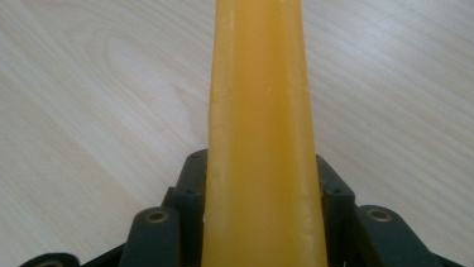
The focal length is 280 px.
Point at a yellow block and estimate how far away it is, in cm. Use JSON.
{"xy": [263, 234], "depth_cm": 6.8}
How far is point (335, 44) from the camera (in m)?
0.197
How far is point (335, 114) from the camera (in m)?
0.176
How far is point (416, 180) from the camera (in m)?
0.158
